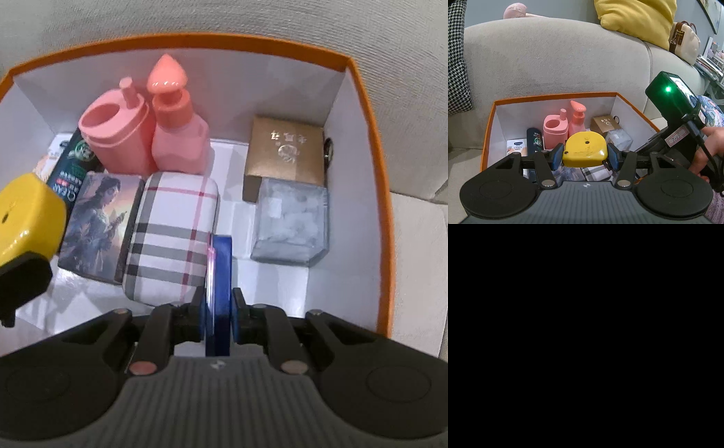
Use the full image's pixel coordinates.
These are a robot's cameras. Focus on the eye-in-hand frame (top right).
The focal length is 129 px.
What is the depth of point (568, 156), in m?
0.119
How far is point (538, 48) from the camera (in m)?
0.218
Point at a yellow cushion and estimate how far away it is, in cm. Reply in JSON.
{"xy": [635, 18], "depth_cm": 28.7}
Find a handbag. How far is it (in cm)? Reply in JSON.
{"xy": [684, 43], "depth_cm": 44.9}
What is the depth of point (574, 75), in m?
0.273
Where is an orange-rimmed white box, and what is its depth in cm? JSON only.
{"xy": [490, 120], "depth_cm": 16.2}
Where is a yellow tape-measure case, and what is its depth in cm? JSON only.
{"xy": [584, 151], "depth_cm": 12.3}
